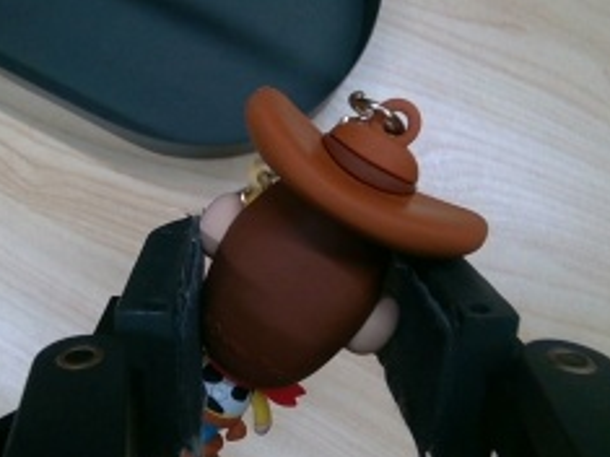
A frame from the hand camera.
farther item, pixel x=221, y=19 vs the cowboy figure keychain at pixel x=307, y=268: pixel x=221, y=19
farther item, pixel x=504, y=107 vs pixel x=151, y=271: pixel x=504, y=107
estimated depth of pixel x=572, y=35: 28.7 centimeters
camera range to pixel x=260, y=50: 26.1 centimeters
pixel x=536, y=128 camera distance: 28.0 centimeters
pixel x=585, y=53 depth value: 28.8 centimeters
